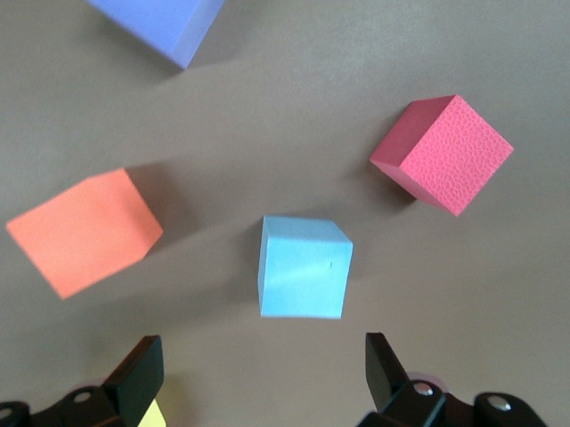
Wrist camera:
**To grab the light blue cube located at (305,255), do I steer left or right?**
right

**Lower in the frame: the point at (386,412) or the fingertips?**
the point at (386,412)

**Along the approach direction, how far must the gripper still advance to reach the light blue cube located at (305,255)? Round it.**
8 cm

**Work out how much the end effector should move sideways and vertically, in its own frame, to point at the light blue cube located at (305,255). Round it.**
2 cm right, 2 cm up

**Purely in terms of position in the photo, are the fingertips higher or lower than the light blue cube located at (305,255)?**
lower

